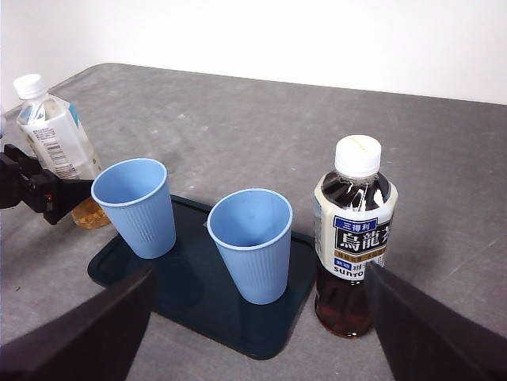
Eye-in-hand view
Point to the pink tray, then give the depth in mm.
The camera can't see the pink tray from here.
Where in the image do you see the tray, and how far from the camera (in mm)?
(199, 302), 398 mm
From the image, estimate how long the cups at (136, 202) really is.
124 mm
